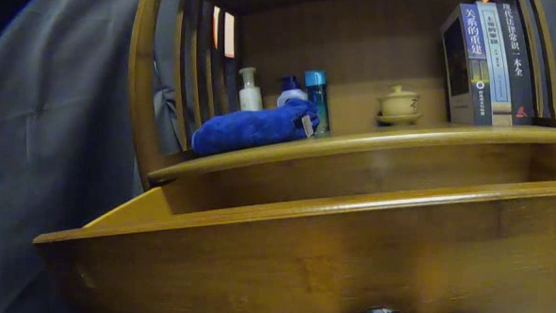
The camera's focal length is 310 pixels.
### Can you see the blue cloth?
Yes

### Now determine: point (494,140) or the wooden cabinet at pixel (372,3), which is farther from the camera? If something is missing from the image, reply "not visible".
Looks like the wooden cabinet at pixel (372,3).

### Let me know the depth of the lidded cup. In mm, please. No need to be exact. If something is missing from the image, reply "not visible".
Estimated at 520 millimeters.

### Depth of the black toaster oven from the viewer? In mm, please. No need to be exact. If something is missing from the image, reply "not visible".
not visible

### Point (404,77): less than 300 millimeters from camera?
No

